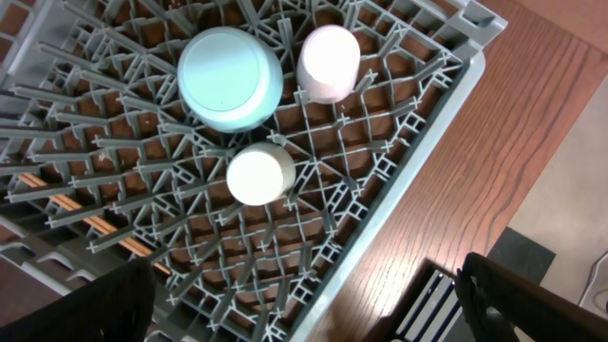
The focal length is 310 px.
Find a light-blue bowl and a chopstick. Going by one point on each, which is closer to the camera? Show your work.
Light-blue bowl: at (229, 67), depth ≈ 31.8 cm
Chopstick: at (104, 227), depth ≈ 41.4 cm
Comparison: 31.8 < 41.4
Answer: light-blue bowl
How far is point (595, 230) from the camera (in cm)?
117.5
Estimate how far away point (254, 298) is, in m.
0.426
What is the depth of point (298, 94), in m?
0.387
